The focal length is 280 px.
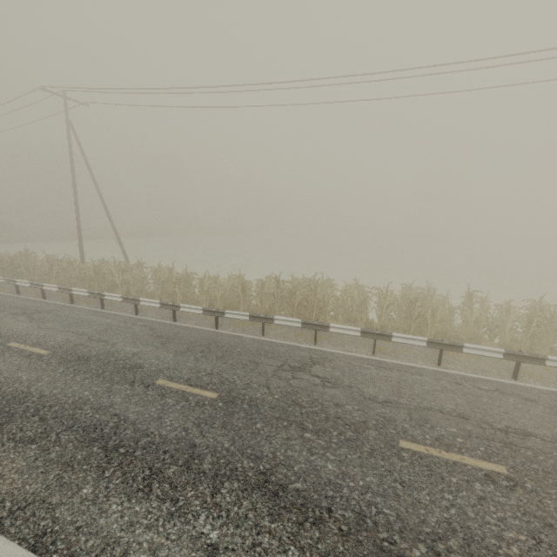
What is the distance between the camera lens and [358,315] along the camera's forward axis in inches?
462

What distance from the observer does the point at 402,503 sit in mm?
4355

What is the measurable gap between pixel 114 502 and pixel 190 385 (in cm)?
294

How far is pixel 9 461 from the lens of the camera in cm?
495

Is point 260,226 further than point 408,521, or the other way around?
point 260,226

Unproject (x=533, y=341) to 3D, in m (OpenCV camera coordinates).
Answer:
(8.75, 2.17, 9.57)

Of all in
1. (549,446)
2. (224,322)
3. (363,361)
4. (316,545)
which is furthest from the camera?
(224,322)

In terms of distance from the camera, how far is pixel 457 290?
21016 mm

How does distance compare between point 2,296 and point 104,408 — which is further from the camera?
point 2,296

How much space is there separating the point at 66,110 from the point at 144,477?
78.8 feet

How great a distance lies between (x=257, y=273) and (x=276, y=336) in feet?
47.8

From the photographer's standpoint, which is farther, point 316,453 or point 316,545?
point 316,453

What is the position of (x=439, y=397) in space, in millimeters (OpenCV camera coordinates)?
(4036, 2986, 7000)

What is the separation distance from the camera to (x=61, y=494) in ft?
14.5

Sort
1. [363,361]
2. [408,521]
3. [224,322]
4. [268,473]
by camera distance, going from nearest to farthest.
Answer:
[408,521]
[268,473]
[363,361]
[224,322]

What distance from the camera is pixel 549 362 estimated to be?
25.4ft

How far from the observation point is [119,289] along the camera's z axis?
14500 mm

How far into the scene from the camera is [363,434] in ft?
18.6

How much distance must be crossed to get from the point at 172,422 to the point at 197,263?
79.9 ft

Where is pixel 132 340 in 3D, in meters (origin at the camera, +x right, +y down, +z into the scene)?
(-4.98, 2.13, 9.52)

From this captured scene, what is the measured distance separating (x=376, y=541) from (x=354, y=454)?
4.58 feet

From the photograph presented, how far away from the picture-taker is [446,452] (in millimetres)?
5293
